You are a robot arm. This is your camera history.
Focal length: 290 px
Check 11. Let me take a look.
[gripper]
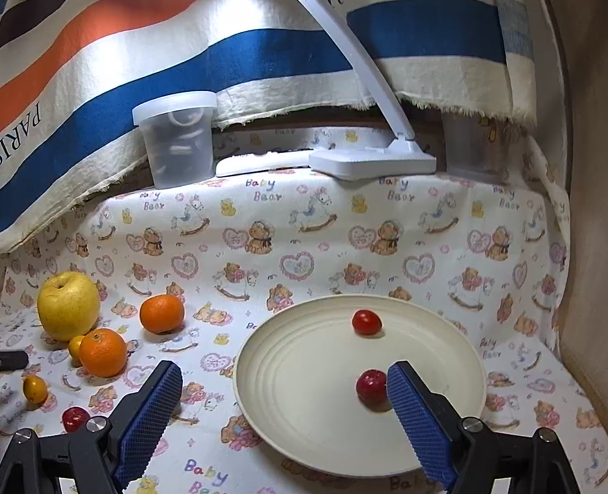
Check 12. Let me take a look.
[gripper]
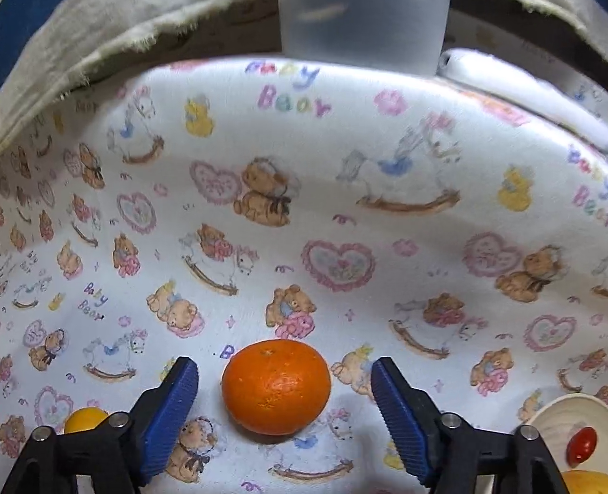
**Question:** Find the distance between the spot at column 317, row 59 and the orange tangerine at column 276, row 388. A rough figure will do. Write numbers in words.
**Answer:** fourteen centimetres

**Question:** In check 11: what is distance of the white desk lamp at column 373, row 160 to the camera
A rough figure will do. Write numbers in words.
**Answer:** twenty-six centimetres

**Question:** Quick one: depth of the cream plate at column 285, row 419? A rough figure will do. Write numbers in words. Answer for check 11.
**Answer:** eighteen centimetres

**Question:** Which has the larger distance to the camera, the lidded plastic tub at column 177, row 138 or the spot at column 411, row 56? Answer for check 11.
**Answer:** the lidded plastic tub at column 177, row 138

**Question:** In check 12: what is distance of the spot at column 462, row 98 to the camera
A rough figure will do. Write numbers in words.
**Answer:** nine centimetres

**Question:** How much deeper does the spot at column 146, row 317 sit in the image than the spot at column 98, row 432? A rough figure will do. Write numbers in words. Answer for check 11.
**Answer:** twenty-one centimetres

